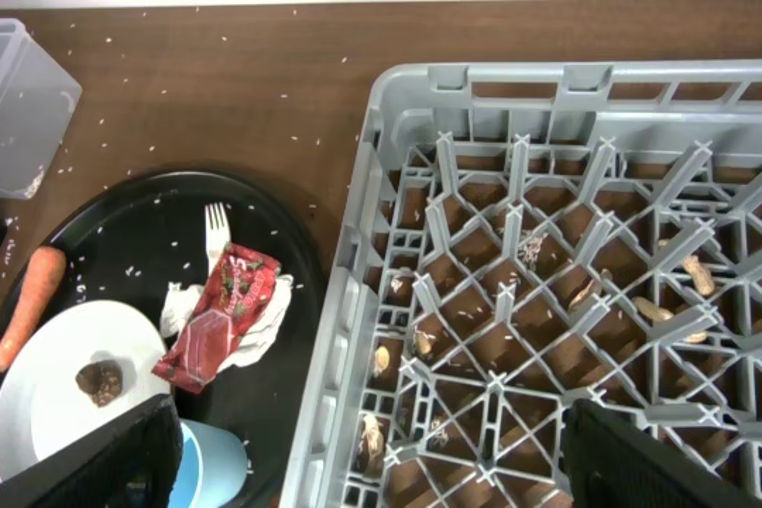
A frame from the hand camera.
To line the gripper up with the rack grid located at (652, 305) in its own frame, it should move 0.202 m right and 0.097 m down.
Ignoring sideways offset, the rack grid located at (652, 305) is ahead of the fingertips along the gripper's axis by 0.207 m.
